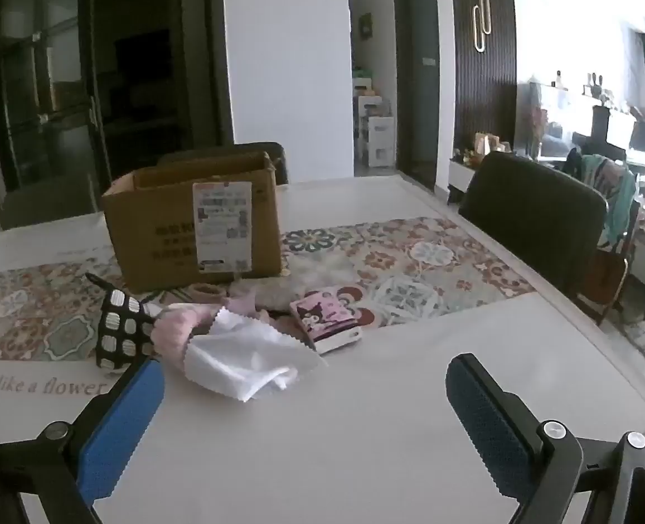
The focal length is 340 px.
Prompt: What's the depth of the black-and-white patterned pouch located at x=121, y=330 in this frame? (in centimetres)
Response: 31.4 cm.

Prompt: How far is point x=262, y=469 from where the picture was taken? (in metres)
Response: 0.236 m.

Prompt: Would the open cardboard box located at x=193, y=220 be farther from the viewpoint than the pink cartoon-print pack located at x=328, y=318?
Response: Yes.

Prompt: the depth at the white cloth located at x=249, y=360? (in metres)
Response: 0.295 m.

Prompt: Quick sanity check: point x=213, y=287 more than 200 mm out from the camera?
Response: Yes.

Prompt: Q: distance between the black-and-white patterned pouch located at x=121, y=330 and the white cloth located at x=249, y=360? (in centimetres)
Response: 14.9 cm.

